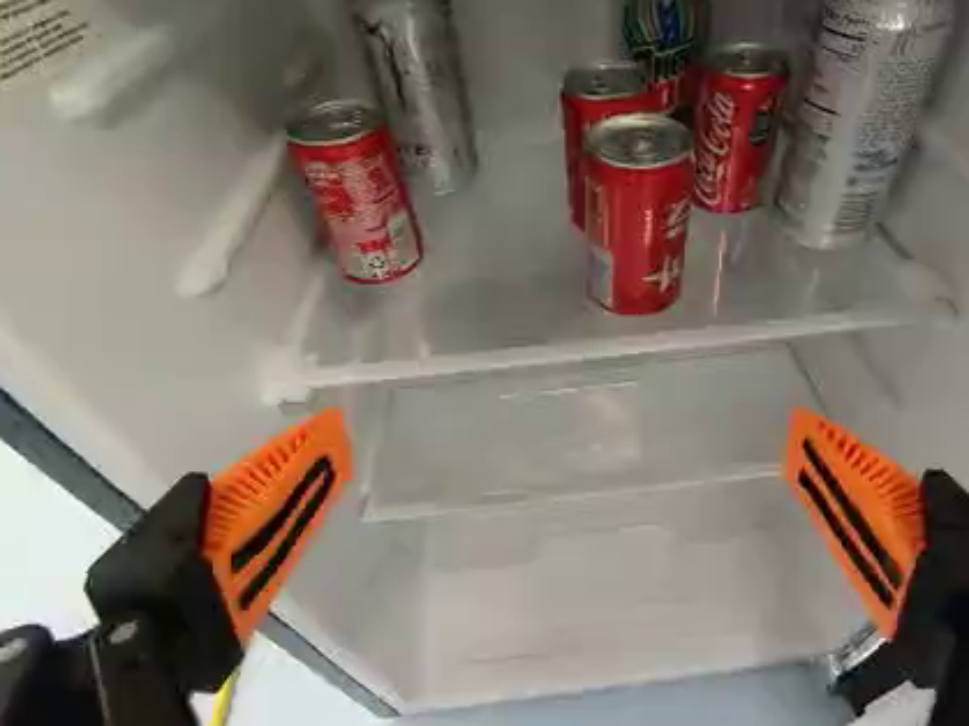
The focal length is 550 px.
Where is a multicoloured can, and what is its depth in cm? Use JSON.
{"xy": [743, 86], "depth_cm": 34.0}
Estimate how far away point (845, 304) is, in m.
0.36
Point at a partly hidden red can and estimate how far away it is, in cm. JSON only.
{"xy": [634, 160], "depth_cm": 26.7}
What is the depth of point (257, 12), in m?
0.33
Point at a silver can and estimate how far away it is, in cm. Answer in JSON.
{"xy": [886, 17], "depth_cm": 26.9}
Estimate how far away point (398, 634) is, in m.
0.49
